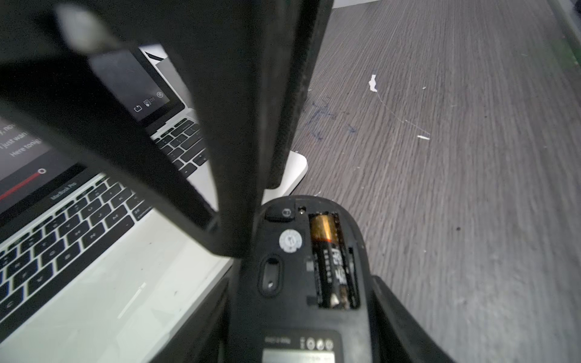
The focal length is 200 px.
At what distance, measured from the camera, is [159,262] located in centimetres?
13.4

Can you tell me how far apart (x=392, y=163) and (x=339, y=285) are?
98 mm

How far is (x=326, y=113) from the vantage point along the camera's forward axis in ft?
0.663

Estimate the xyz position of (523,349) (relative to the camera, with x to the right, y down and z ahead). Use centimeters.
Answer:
(8.8, 6.4, 7.8)

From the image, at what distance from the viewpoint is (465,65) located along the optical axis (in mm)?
200

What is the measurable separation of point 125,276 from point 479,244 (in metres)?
0.210

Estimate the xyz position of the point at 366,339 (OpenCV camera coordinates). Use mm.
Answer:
(24, 52, 68)

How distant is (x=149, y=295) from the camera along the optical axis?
0.398 ft

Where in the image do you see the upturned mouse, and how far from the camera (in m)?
(293, 251), 0.086 m

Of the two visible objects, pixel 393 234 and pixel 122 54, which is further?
pixel 122 54

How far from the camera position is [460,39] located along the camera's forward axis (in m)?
0.235

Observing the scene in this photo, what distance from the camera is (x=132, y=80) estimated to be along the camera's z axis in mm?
234

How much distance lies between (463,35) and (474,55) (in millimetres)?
49

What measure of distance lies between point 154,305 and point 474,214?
187 millimetres

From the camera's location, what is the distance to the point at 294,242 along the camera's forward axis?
88 mm

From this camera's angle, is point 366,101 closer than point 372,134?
No

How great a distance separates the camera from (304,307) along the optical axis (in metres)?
0.073

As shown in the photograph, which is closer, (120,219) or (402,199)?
(402,199)
